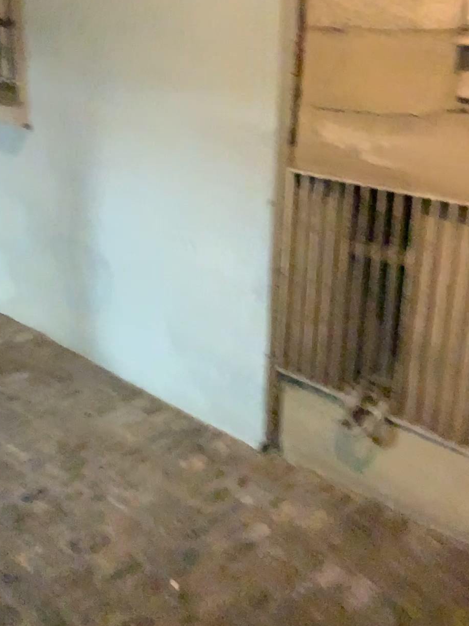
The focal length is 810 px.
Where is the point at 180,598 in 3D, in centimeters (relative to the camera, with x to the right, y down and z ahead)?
(-13, 68, 196)

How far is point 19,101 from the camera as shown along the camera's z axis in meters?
3.61

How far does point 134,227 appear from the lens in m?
2.97

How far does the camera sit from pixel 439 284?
198 cm

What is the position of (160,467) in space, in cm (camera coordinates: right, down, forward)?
(-23, 49, 256)

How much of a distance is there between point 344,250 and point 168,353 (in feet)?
3.14

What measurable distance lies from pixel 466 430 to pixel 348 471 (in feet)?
1.46

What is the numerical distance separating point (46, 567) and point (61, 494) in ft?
1.20

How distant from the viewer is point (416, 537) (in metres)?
2.13

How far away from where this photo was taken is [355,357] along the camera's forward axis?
7.42 ft

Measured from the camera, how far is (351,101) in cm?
206

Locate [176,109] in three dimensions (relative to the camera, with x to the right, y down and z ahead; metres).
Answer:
(-0.19, -0.66, 2.61)

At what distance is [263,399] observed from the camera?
8.27 ft

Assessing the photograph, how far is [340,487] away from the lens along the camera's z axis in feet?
7.73

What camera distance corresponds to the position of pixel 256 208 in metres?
2.36

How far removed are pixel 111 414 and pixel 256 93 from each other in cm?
132

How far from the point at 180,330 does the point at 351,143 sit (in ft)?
3.39
